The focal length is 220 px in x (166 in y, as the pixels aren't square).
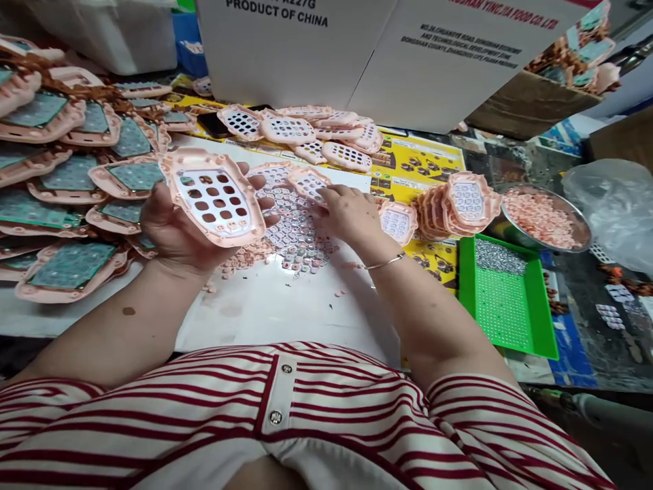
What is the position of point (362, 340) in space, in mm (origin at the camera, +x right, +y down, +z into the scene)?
(50, 181, 322)

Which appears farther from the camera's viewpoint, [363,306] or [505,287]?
[505,287]

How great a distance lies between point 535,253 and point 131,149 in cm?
70.7

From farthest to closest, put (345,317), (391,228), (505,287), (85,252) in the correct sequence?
(505,287) → (391,228) → (345,317) → (85,252)

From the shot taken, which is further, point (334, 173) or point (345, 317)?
point (334, 173)

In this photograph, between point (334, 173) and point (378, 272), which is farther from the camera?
point (334, 173)

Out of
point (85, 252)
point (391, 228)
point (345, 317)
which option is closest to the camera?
point (85, 252)

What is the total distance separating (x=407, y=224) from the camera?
40.4 cm

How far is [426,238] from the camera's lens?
449 mm

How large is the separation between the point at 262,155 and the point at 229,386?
44.2cm

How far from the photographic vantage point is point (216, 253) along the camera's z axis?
221mm

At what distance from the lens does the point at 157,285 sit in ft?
0.652

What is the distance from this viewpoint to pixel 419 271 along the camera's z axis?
273 mm

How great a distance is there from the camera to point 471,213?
1.230 ft

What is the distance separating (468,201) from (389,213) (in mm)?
118

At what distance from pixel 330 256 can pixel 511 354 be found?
1.209 ft

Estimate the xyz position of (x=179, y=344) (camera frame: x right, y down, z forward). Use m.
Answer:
(-0.180, 0.160, 0.249)

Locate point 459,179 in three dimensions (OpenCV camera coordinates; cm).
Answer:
(21.0, -13.9, 37.8)

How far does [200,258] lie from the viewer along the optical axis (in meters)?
0.214

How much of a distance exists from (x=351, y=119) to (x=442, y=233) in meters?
0.340

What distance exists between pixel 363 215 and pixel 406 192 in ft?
0.795

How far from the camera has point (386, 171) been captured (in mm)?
495

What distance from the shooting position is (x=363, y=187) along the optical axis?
451mm
